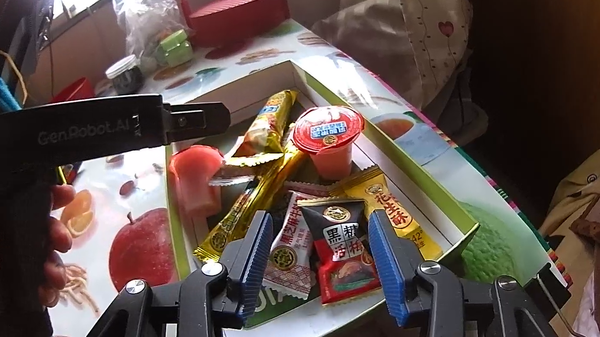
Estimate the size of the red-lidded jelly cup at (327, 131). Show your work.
True span ≈ 4.6 cm
Edge pixels: (316, 169), (335, 105)
Span in pixels = √((335 - 316)² + (169 - 105)²) = 67 px
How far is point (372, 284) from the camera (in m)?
0.129
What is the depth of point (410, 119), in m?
0.230
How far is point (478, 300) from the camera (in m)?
0.062
